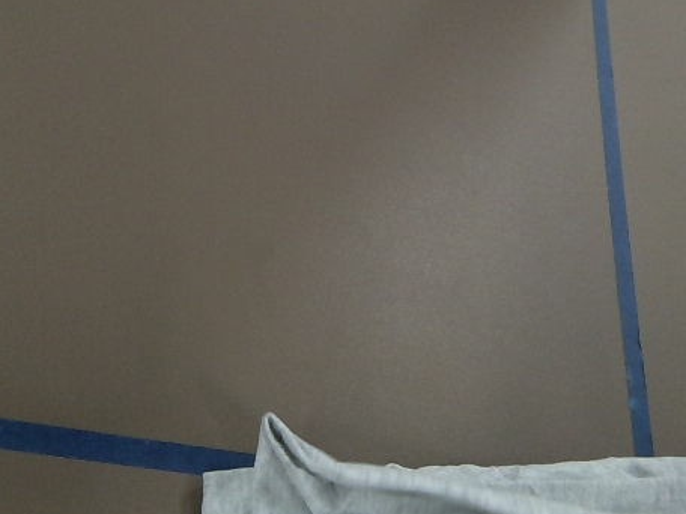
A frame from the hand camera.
(1) Give the depth of pixel column 14, row 259 relative to the camera. Tell me briefly.
Solution: Looks like 25.6cm.
(2) How far back from the lens is pixel column 456, row 259? Answer in a sentence.
Solution: Pixel column 456, row 259 sits about 31.3cm away.
(3) Which is at less depth: pixel column 593, row 179 or pixel column 521, row 489? Tell me briefly.
Solution: pixel column 521, row 489
(4) Could you estimate how far pixel column 471, row 44 is from the camera? Answer in a sentence.
Solution: I'd estimate 37.1cm.
